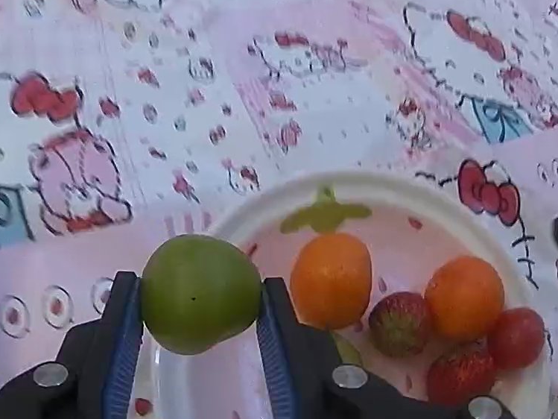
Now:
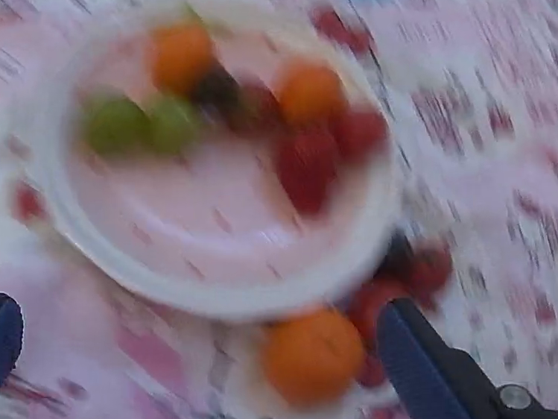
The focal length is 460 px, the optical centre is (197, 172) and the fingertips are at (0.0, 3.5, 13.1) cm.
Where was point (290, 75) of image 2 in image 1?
[445, 279]
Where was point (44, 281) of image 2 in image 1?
out of view
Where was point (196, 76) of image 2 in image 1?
[347, 305]
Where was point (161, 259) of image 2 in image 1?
out of view
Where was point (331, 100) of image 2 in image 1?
[491, 309]
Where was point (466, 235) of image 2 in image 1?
out of view
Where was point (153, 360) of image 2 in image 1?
out of view
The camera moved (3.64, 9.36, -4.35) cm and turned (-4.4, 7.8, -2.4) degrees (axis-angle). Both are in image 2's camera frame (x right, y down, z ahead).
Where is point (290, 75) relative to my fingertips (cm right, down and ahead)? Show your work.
Same point in image 1: (445, 279)
Lens distortion: too large to triangulate
Depth by eye ≈ 24.8 cm
Right of the camera ≈ 5.1 cm
Down from the camera ≈ -5.4 cm
From the fingertips = (right, down, depth) - fingertips = (5.1, -5.4, 24.8) - (0.0, 3.5, 13.1) = (5.1, -8.9, 11.7) cm
Would closing now pinch that exact spot? no
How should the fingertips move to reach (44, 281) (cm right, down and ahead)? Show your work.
Same point in image 1: out of view, so can't triangulate
Depth by eye ≈ 18.3 cm
Right of the camera ≈ -6.5 cm
Down from the camera ≈ 4.6 cm
From the fingertips = (right, down, depth) - fingertips = (-6.5, 4.6, 18.3) - (0.0, 3.5, 13.1) = (-6.5, 1.1, 5.2) cm
Would closing now pinch that exact spot? no
